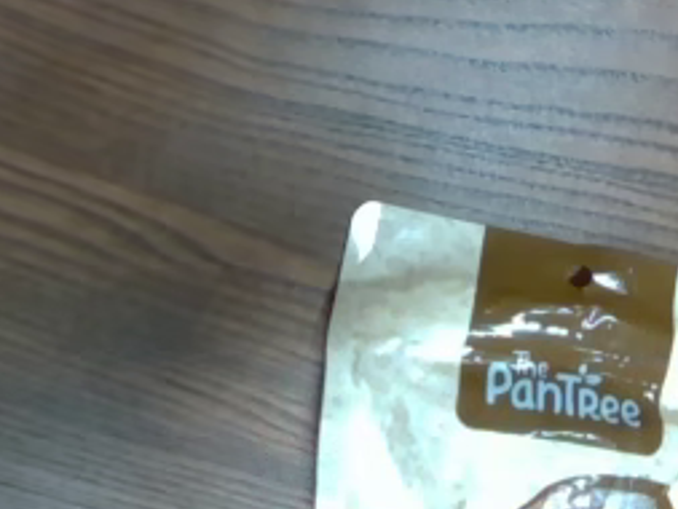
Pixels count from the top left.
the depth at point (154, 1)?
10.5 in

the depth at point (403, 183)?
11.1 in

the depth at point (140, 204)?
11.0 in

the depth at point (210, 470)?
11.7 in

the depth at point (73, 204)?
10.9 in

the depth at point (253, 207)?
11.1 in

